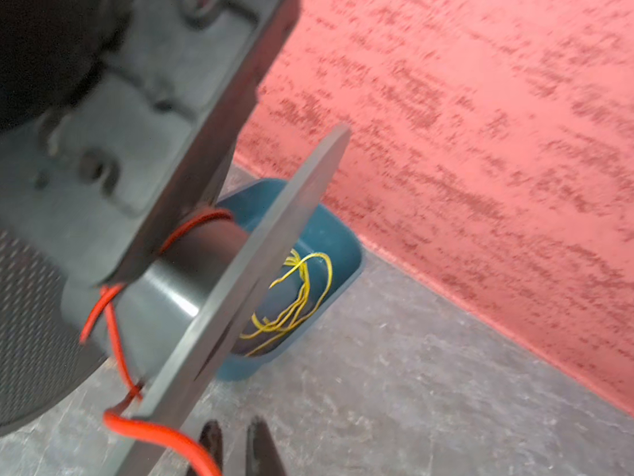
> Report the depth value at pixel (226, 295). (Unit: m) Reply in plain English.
From where the picture was taken, pixel (226, 295) is about 0.103 metres away.
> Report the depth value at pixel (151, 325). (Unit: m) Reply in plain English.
From where the picture was taken, pixel (151, 325) is about 0.140 metres away.
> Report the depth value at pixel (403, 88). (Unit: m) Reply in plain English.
From where the picture was taken, pixel (403, 88) is about 0.492 metres away.
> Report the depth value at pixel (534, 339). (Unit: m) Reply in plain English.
From where the picture was taken, pixel (534, 339) is about 0.614 metres away.
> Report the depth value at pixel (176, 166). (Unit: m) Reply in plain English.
From where the picture was taken, pixel (176, 166) is about 0.060 metres away.
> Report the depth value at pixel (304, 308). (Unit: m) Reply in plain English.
From where the picture was taken, pixel (304, 308) is about 0.454 metres away.
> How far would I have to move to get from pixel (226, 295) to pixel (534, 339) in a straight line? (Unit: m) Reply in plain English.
As the crow flies, pixel (226, 295) to pixel (534, 339) is 0.608 metres.
